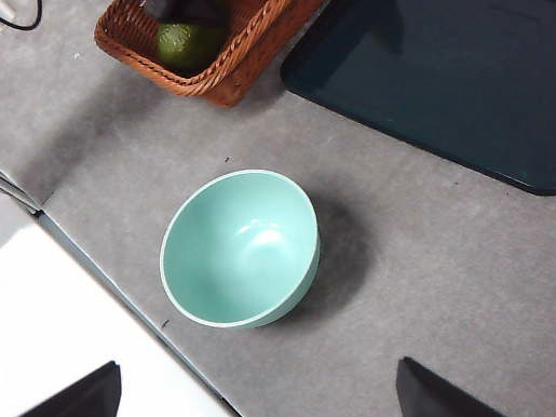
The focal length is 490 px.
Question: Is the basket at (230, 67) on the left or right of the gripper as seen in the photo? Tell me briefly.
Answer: Left, I think.

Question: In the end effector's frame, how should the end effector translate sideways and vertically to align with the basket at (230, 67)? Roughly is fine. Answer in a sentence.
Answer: It's 2 centimeters to the left and 7 centimeters up in the gripper's frame.

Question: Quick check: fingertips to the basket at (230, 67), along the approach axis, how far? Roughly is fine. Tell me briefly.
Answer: Still 33 centimeters.

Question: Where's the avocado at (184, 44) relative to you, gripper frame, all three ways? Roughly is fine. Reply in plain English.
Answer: To get to the avocado at (184, 44): 7 centimeters to the left, 9 centimeters up and 39 centimeters forward.

